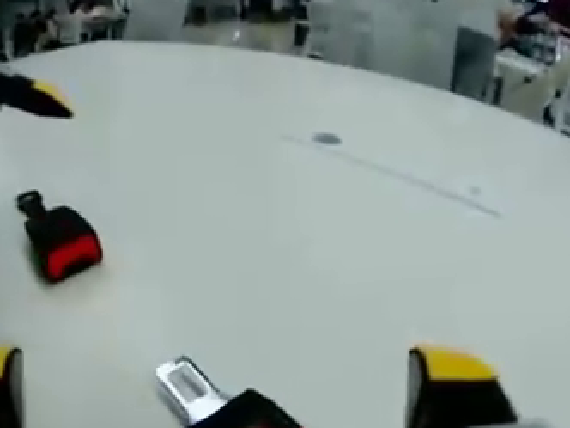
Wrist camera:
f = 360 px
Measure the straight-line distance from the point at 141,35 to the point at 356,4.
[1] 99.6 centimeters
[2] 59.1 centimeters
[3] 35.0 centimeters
[1] 99.6 centimeters
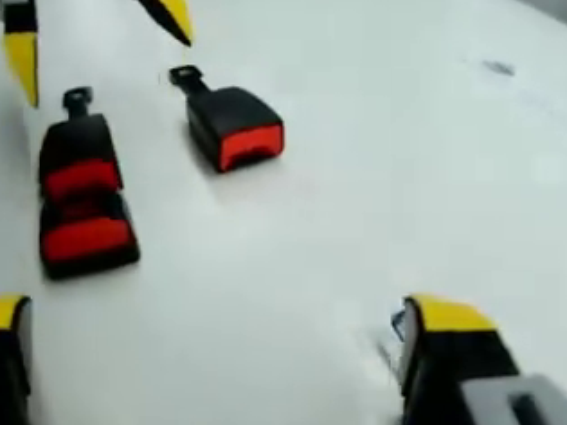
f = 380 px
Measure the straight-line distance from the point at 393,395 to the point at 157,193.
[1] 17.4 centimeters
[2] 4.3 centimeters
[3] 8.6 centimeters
[1] 17.4 centimeters
